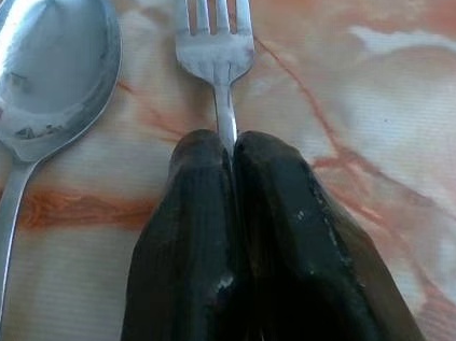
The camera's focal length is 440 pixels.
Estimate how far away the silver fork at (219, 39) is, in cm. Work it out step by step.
True size: about 2.5 cm
Endpoints: (176, 42), (253, 38)
Apparent size = sqrt((253 - 176)^2 + (42 - 38)^2) = 77 px
Distance = focal length * true size / apparent size = 440 * 2.5 / 77 = 14.3 cm
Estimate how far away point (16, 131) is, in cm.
11.6
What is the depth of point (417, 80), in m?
0.134
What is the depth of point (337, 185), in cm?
11.4
